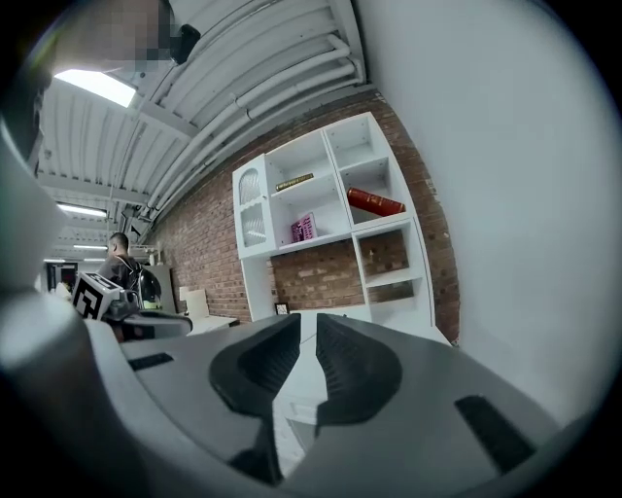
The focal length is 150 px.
Give the depth of the surface at x=314, y=310 relative to the camera. Measure in m. Digits only. 0.959
how far away is the pink book at pixel x=305, y=227 from the red book at pixel x=376, y=202
Measure in m. Digits only. 0.414
Give the depth of the red book at pixel x=376, y=202 relative to the camera. Measure in m. Digits only. 0.642
Between the surface at x=190, y=133 and the surface at x=424, y=319, how far is it? Measure in m. Digits only. 2.552
Work out how far the pink book at pixel x=305, y=227 is from the camera's viewpoint. Measure in m. Digits only. 0.863
What depth does the camera see the surface at x=430, y=158 at? Measure in m. Digits only. 0.692
